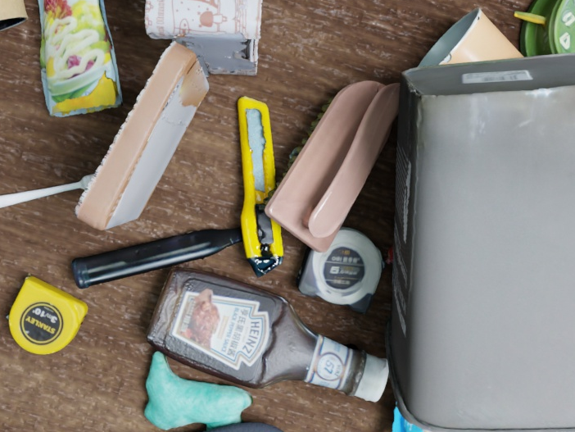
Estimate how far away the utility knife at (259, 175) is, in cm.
62.6
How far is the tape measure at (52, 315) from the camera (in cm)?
63.0
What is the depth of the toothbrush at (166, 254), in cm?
63.4
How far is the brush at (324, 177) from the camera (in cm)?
60.2
